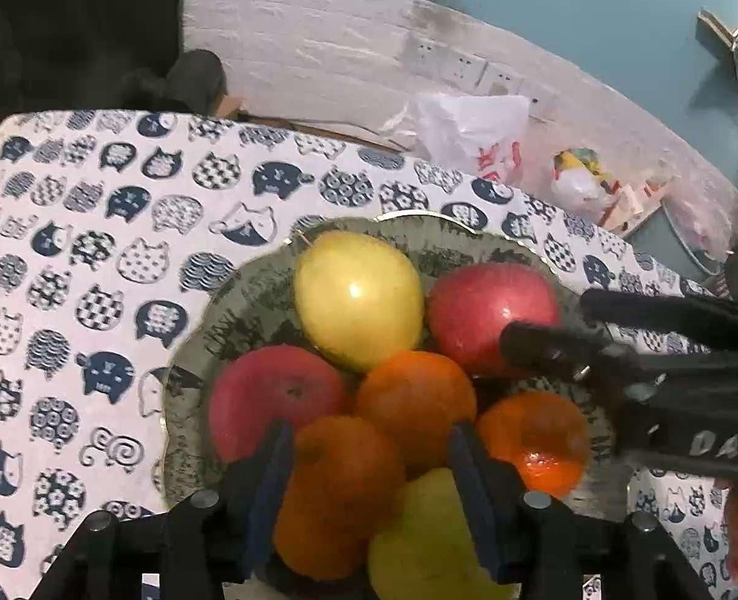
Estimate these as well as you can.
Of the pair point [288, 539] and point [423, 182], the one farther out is point [423, 182].
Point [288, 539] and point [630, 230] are 0.938 m apart.
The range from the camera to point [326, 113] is 0.805 m.
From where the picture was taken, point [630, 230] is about 0.740 m away.
